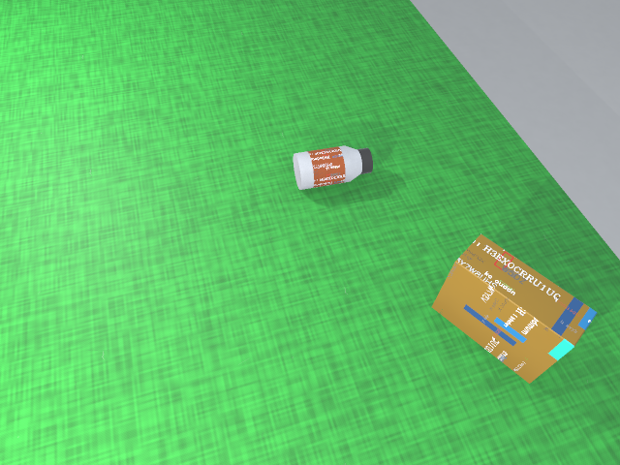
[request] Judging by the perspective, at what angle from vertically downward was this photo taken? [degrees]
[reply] 36
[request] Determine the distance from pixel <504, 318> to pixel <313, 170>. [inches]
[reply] 10
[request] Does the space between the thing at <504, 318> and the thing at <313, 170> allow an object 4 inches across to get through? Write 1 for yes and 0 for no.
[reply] 1
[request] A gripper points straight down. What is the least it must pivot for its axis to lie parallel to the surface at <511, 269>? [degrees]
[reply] 90
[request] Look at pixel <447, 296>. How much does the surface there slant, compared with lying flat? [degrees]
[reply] 90
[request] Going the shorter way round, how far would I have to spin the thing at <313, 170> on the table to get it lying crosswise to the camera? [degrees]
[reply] 14
